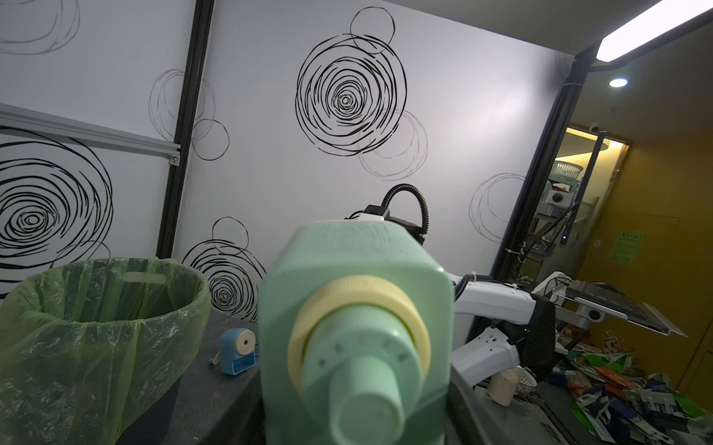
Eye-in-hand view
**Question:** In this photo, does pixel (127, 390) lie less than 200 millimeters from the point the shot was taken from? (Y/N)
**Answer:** N.

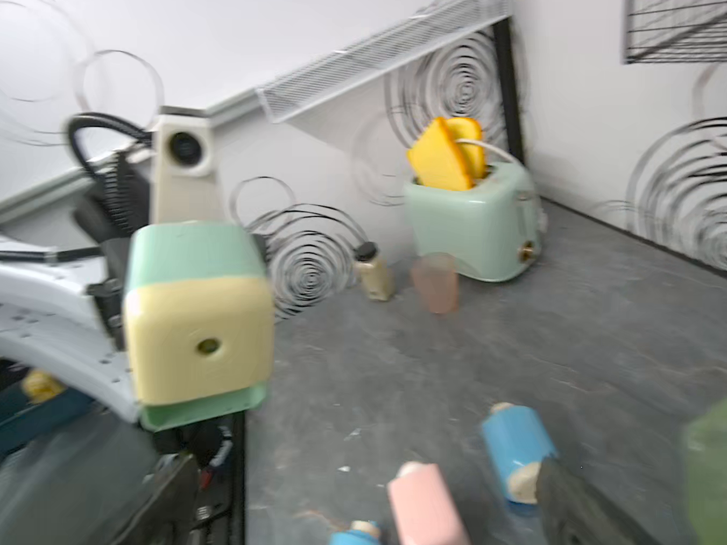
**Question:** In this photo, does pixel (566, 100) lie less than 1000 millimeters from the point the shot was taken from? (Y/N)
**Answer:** Y.

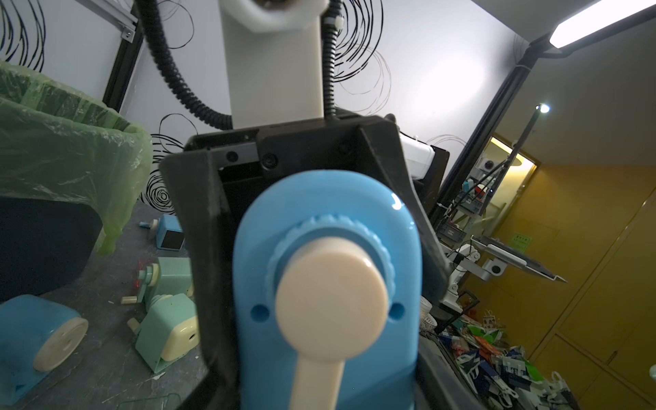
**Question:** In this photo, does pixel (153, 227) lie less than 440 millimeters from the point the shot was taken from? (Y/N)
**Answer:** N.

